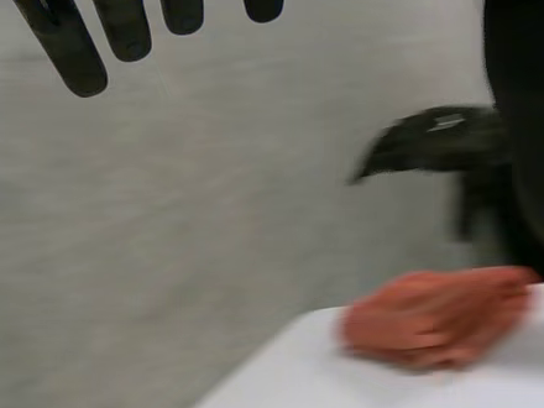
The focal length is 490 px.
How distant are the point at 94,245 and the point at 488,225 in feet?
5.10

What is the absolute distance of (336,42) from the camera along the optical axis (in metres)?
1.28

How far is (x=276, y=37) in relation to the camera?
109.8 cm

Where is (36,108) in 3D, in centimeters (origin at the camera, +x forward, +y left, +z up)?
(66.7, 32.5, 13.2)

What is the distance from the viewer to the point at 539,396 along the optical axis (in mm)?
459

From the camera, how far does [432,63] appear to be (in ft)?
5.67

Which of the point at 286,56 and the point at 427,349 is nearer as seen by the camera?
the point at 427,349

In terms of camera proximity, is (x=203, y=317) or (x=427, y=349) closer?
(x=427, y=349)

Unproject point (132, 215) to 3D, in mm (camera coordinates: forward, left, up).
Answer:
(743, 212, -18)

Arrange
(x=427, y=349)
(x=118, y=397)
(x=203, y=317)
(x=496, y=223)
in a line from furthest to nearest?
1. (x=496, y=223)
2. (x=203, y=317)
3. (x=118, y=397)
4. (x=427, y=349)

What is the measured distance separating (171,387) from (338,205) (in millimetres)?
578

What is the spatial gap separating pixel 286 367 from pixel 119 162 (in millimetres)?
407

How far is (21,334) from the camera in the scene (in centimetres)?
59.4

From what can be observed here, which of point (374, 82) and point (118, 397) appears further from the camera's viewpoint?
point (374, 82)

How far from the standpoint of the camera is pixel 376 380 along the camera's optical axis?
603 millimetres

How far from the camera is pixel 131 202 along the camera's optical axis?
0.75 m

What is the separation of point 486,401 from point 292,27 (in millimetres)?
924

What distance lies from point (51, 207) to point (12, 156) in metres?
0.08

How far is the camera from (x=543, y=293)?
65.1cm

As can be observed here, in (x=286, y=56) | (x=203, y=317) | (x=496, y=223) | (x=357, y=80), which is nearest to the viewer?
(x=203, y=317)

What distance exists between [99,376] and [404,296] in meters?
0.43

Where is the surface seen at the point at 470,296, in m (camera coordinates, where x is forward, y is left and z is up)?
(0.579, -0.238, -0.111)

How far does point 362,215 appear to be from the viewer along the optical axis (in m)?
1.20
